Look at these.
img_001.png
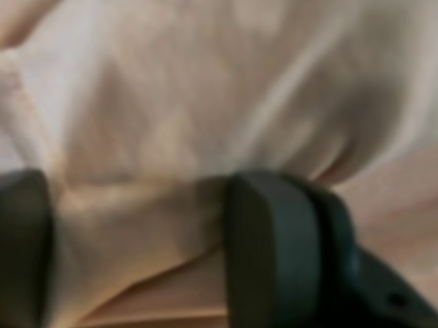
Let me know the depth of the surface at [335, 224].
89 mm
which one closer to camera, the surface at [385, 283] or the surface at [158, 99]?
The surface at [385, 283]
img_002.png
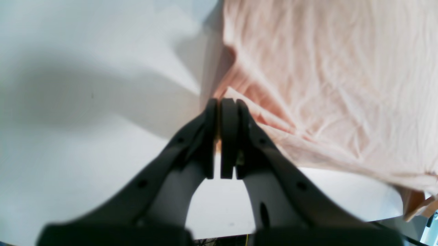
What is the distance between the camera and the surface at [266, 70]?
180 mm
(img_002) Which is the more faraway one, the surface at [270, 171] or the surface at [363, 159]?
The surface at [363, 159]
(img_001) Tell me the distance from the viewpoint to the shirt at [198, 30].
111 mm
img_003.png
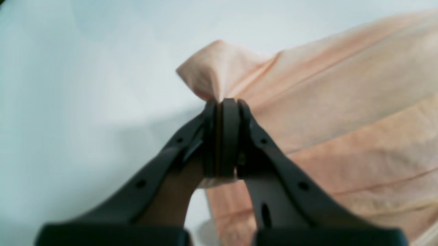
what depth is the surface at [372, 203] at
152 mm
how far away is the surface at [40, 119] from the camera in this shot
229 mm
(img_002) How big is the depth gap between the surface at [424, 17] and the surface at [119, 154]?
131 mm
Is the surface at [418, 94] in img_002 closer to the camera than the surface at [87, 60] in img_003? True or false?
False
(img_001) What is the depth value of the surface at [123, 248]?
108 mm
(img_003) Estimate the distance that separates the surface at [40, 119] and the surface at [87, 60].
94 mm
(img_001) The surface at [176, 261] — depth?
109 mm
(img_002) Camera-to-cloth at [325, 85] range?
216 mm
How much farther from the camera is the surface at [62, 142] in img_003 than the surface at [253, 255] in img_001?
123 mm
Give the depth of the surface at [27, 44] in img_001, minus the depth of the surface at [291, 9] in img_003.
-105 mm
